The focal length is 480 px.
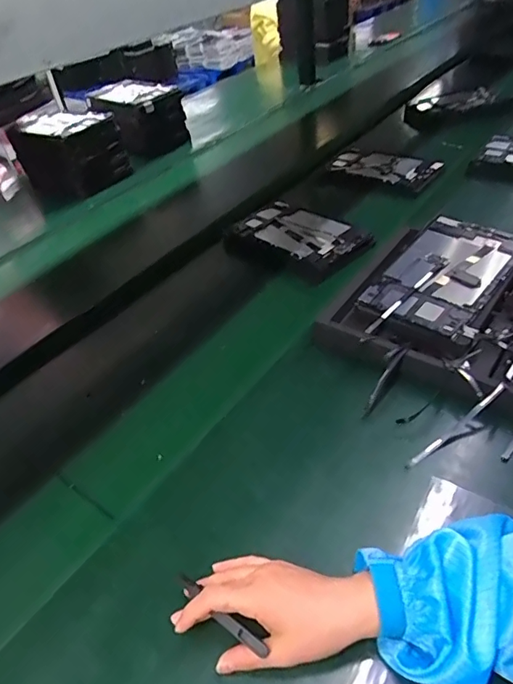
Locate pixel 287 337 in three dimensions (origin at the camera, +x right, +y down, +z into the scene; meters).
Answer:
(0.046, -0.007, 0.723)

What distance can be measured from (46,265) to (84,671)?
3.907 ft

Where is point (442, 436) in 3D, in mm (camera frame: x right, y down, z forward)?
(202, 103, 523)

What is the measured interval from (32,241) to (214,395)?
95.3 centimetres

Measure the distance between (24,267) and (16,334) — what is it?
0.206 m

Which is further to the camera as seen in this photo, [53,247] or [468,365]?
[53,247]

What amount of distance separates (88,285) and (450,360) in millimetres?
1175

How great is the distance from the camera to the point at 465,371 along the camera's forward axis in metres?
0.559

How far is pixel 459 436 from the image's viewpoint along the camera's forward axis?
0.518m

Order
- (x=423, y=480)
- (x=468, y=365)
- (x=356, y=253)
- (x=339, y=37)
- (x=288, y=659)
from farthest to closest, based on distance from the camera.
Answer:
(x=339, y=37)
(x=356, y=253)
(x=468, y=365)
(x=423, y=480)
(x=288, y=659)

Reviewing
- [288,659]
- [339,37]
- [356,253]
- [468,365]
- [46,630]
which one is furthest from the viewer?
[339,37]

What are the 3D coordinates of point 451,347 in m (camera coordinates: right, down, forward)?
(0.237, 0.006, 0.589)

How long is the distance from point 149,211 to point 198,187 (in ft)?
0.550

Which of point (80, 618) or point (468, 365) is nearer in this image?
point (80, 618)

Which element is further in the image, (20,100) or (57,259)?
(57,259)

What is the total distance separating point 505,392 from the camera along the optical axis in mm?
520

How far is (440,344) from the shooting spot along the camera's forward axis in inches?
23.48

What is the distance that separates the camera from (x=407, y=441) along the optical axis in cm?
52.8

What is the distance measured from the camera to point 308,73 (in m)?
1.717

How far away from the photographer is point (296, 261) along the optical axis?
2.630 feet

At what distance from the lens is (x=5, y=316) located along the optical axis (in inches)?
50.07

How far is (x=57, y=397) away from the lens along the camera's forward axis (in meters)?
1.019

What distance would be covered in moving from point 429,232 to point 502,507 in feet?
1.425
